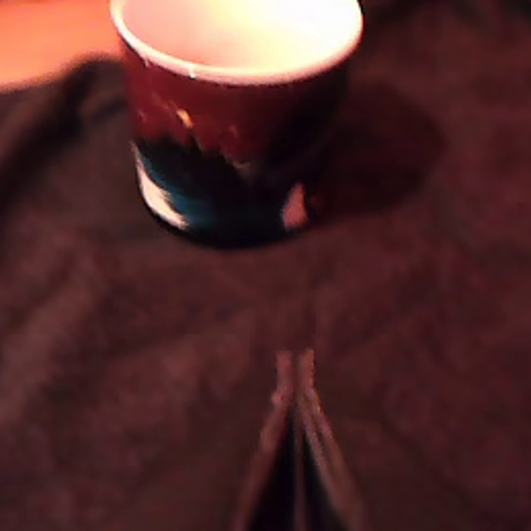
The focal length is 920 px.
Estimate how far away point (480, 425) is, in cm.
27.5
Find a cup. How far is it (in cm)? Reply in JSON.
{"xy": [238, 35], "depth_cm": 34.6}
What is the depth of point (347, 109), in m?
0.39
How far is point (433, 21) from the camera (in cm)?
45.2
